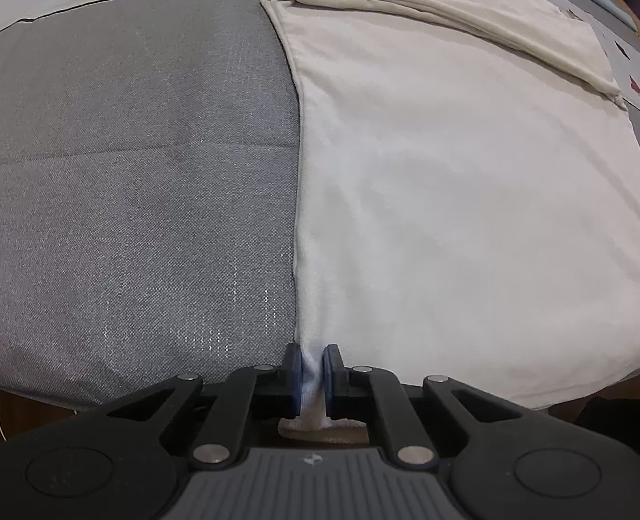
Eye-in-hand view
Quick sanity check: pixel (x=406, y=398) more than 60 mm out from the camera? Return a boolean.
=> true
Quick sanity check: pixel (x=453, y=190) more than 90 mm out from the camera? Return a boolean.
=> true
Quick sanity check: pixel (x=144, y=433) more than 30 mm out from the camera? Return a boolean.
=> true
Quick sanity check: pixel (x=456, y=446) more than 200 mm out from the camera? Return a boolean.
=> false
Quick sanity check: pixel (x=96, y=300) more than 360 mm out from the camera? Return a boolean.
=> false
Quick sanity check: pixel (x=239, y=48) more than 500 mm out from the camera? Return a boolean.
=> false
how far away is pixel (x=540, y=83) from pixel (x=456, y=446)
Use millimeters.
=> 372
